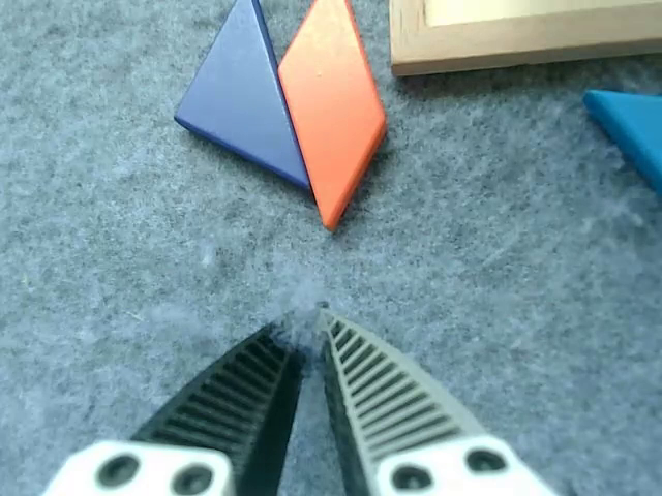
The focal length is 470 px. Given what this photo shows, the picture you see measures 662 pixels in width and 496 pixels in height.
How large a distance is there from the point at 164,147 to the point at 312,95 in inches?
2.04

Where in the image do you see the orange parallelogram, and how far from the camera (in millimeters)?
[331, 103], 132 millimeters

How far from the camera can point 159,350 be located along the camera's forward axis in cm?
14.5

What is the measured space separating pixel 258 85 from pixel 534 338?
106 mm

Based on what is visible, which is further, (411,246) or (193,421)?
(411,246)

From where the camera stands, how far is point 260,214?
0.14 m

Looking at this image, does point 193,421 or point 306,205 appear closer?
point 193,421

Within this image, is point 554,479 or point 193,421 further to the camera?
point 554,479

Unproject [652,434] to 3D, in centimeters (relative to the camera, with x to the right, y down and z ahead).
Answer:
(8.4, 4.9, 12.2)

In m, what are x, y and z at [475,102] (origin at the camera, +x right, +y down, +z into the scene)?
(0.042, -0.042, 0.136)

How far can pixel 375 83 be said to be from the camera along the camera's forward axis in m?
0.14

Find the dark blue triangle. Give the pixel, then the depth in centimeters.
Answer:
[240, 103], 13.6 centimeters

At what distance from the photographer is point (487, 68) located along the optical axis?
0.445 ft

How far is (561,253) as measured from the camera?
0.423 feet

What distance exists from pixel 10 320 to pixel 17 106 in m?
0.07

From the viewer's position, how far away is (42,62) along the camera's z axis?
159 millimetres

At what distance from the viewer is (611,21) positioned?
0.12 m

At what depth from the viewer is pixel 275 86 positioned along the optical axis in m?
0.14

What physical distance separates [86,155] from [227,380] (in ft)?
0.32
